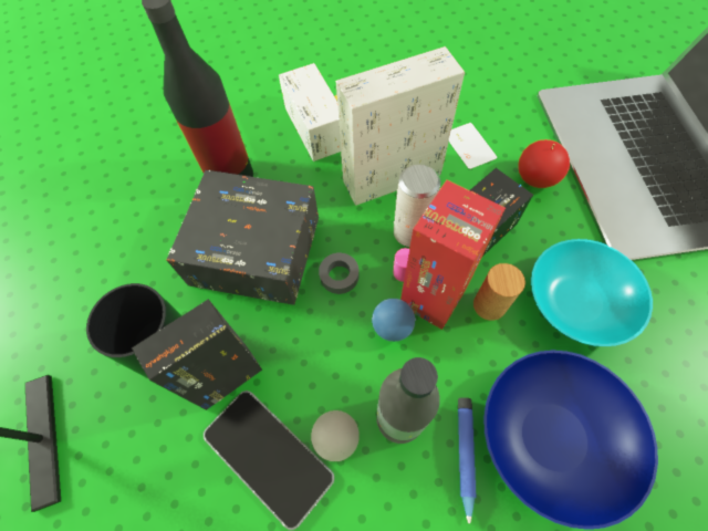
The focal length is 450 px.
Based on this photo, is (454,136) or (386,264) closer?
(386,264)

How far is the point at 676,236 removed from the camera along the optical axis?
26.29 inches

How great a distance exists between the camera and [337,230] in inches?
27.57

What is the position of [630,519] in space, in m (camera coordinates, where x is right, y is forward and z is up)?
(0.315, 0.517, -0.290)

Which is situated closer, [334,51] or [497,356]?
[497,356]

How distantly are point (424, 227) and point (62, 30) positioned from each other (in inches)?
36.85

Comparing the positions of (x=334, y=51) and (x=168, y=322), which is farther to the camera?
(x=334, y=51)

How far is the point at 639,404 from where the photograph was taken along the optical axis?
52.7 cm

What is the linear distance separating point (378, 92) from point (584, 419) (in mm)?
476

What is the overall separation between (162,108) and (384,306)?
56.9 cm

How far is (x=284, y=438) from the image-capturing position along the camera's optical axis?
55.8 cm

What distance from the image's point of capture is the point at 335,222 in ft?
2.319

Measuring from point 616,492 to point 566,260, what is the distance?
298 millimetres

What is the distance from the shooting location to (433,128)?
633mm

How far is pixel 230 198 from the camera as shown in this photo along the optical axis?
63.1 centimetres

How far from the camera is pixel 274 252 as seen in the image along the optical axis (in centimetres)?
59.1

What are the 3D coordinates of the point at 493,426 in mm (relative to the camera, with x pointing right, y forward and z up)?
(168, 543, -193)
